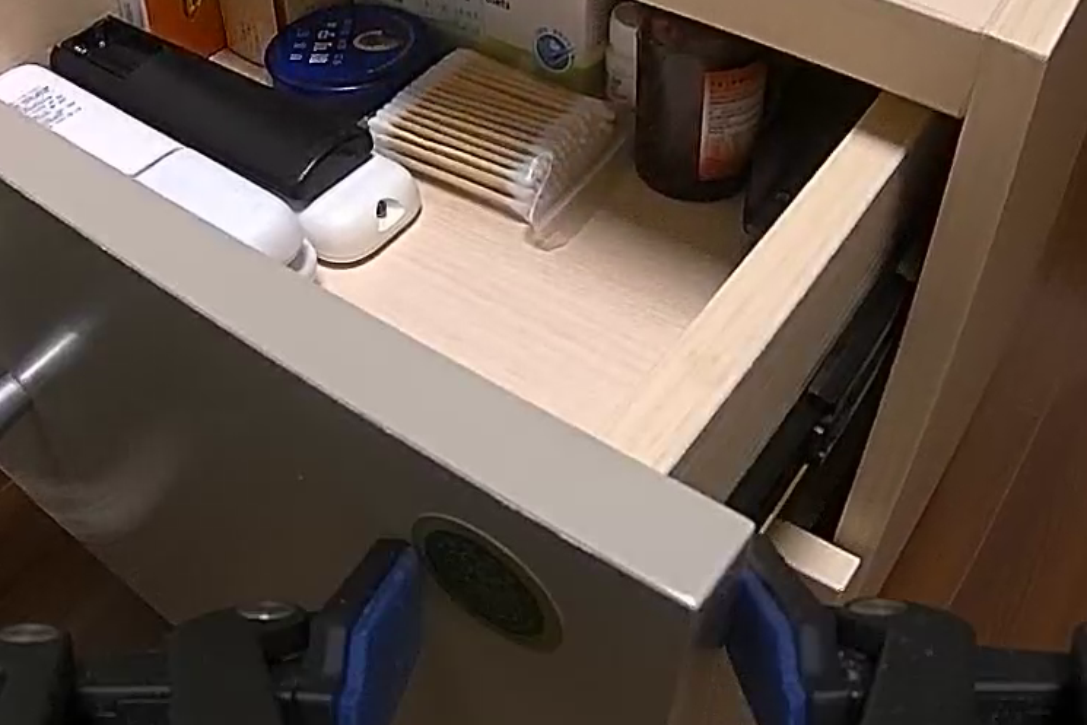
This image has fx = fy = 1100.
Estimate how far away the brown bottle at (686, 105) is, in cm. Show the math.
Real size ≈ 4.1 cm
Endpoints: (637, 102), (762, 111)
Size in pixels = √((762 − 637)² + (111 − 102)²) = 125 px
Distance from the camera = focal length × real size / size in pixels = 1100 × 4.1 / 125 = 36.1 cm
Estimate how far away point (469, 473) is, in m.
0.123
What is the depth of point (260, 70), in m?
0.435
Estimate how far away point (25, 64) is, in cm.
38.7
